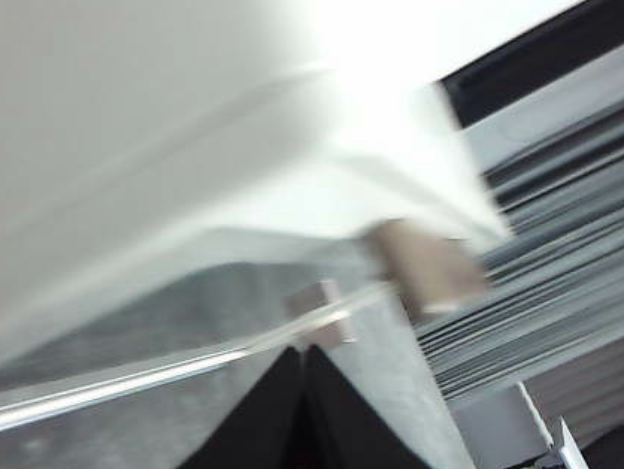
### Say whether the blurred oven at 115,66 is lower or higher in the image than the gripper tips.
higher

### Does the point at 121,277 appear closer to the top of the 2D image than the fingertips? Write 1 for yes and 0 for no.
1

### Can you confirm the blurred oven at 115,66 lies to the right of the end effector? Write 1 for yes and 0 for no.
0

